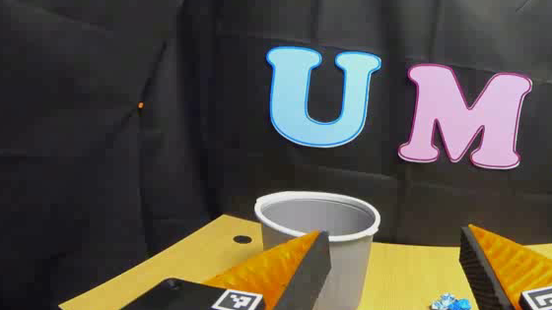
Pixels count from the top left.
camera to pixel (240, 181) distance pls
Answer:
0.810 m
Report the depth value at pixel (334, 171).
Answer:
0.721 m
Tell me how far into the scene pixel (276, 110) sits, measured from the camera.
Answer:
0.732 m
